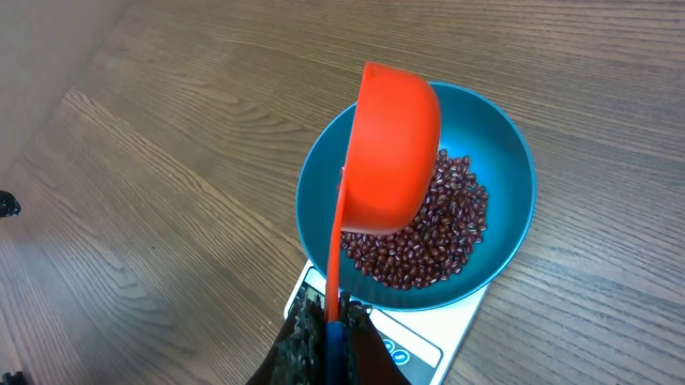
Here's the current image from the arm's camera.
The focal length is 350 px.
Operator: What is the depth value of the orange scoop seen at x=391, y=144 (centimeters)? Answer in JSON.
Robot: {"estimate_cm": 10.3}
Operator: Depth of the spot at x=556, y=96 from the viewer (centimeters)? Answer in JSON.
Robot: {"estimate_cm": 32.0}
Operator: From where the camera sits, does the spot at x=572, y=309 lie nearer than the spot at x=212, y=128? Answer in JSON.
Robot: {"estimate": true}
